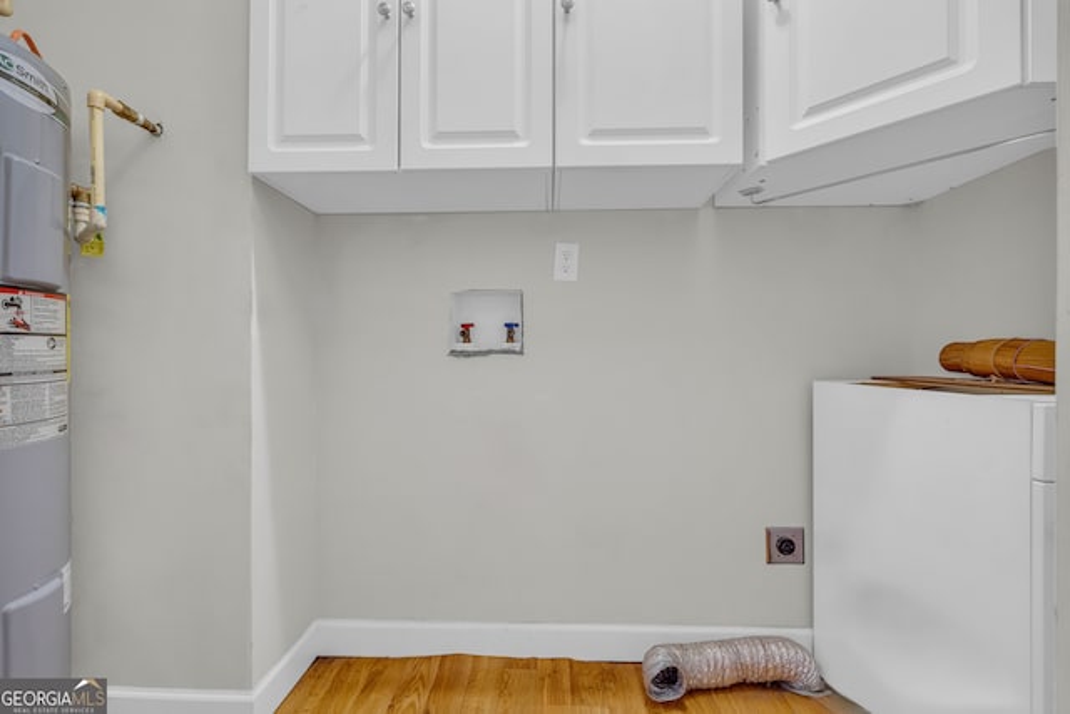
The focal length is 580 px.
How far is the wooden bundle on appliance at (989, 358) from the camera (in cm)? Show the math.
Endpoints: (940, 350), (1055, 364)
Real span ≈ 23.8 cm
Span in the image = √((1055 - 940)² + (364 - 350)²) = 116 px
Distance from the camera = focal length · real span / span in the image = 580 · 23.8 / 116 = 119.0 cm
